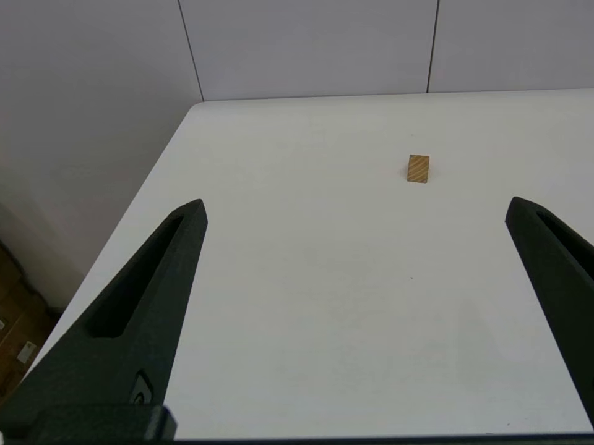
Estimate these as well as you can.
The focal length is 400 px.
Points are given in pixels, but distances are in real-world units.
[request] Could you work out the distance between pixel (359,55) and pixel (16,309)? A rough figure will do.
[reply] 1110 millimeters.
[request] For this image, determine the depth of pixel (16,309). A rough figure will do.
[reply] 1139 millimeters.
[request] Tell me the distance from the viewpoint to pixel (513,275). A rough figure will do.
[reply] 362 millimeters.
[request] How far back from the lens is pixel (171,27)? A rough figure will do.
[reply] 658 millimeters.
